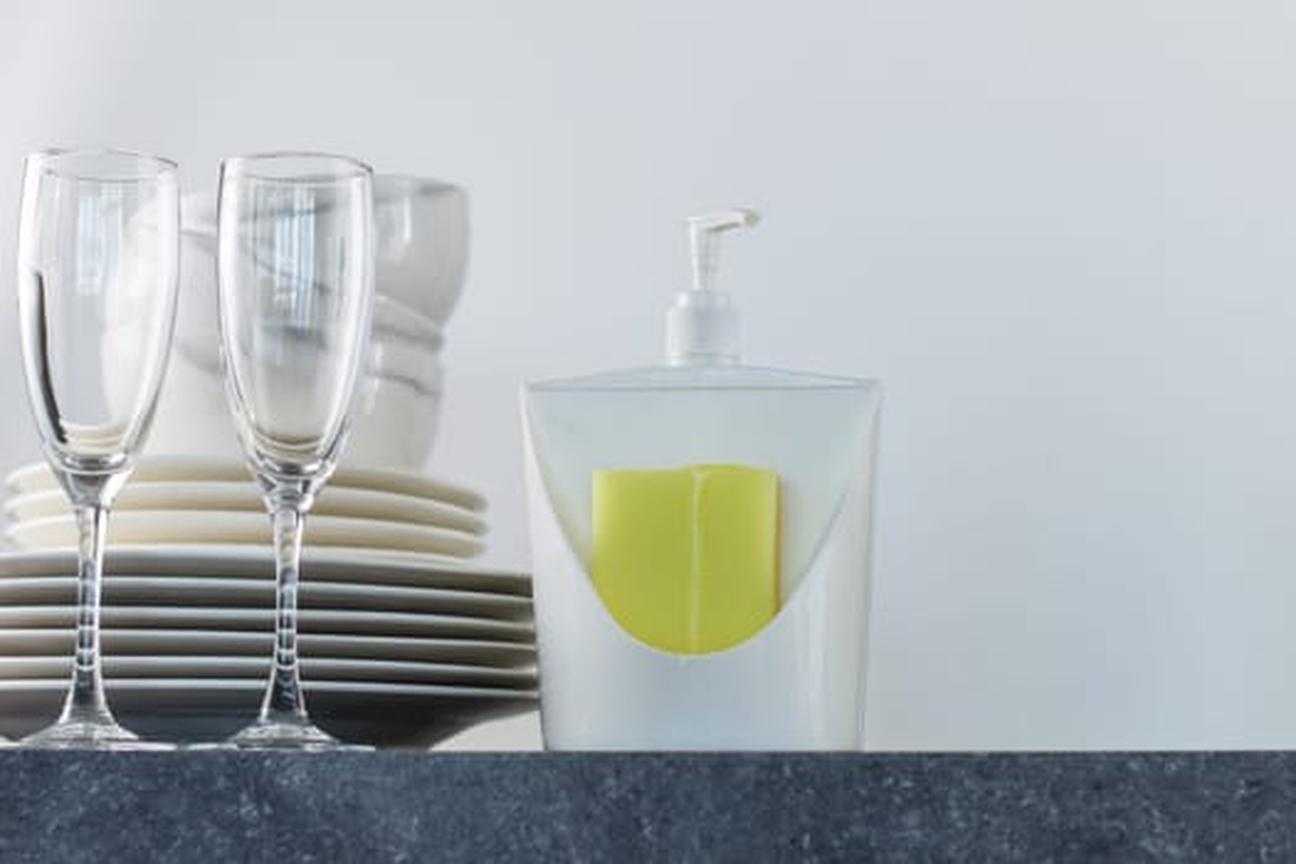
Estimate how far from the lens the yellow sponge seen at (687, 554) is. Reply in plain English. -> From where the picture was taken, the yellow sponge seen at (687, 554) is about 1.28 m away.
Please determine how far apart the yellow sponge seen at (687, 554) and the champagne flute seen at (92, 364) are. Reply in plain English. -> The vector from the yellow sponge seen at (687, 554) to the champagne flute seen at (92, 364) has a length of 0.23 m.
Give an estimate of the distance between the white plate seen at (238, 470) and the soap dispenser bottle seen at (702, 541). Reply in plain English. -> Straight-line distance, the white plate seen at (238, 470) to the soap dispenser bottle seen at (702, 541): 0.21 m.
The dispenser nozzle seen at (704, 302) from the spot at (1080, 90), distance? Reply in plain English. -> Measured in 3D, the distance from the dispenser nozzle seen at (704, 302) to the spot at (1080, 90) is 0.32 m.
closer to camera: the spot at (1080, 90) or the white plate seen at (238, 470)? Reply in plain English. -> The nearer to the camera, of the spot at (1080, 90) and the white plate seen at (238, 470), is the white plate seen at (238, 470).
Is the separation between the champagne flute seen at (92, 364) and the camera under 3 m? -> yes
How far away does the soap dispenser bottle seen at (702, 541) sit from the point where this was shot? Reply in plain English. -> As far as I can tell, the soap dispenser bottle seen at (702, 541) is 1.28 m from the camera.
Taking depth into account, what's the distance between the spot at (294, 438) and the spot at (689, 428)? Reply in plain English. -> Straight-line distance, the spot at (294, 438) to the spot at (689, 428): 0.15 m.
